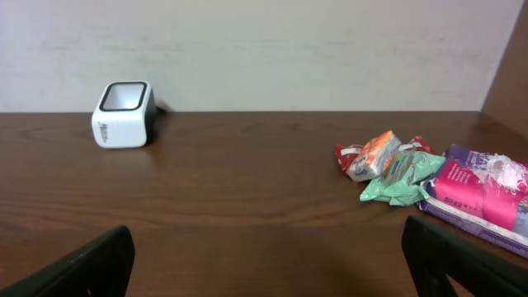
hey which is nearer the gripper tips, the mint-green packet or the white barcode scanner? the mint-green packet
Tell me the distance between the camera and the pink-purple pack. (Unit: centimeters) approx. 29.1 cm
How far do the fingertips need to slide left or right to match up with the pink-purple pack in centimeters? 23.6 cm to the right
